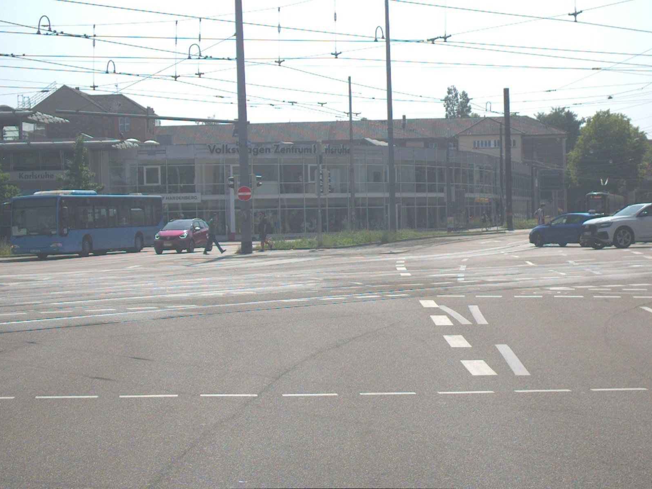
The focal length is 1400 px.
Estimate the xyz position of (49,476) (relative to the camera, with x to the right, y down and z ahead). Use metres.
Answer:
(-1.64, 1.37, 8.32)

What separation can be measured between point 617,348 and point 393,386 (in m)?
4.49

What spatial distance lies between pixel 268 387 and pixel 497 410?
2396 mm

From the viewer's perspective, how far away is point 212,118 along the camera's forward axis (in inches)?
2249

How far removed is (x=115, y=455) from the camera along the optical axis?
912 cm

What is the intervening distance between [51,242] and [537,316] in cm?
4431

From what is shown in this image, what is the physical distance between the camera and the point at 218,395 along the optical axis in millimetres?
12282

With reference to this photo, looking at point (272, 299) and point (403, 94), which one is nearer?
point (272, 299)

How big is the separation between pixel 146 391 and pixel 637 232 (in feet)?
133

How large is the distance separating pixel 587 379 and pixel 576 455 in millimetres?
4454

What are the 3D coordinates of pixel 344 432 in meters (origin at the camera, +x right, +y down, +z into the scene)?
(0.13, 1.36, 10.14)

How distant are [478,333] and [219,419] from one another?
325 inches

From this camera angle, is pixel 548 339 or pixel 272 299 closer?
pixel 548 339

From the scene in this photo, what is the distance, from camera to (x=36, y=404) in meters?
11.7

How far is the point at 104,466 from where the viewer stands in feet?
28.3

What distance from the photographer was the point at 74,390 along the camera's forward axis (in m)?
12.7

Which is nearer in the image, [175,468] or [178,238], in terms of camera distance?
[175,468]

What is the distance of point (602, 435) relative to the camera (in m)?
10.1

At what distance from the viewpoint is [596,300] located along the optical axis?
24.0 m

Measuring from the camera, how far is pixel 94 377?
13.7 m

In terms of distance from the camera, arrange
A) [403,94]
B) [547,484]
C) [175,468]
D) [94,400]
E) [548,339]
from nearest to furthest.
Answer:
[547,484], [175,468], [94,400], [548,339], [403,94]

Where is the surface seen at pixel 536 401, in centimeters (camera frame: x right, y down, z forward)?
(180, 133, 1192)

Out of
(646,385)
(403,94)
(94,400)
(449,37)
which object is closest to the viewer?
(94,400)
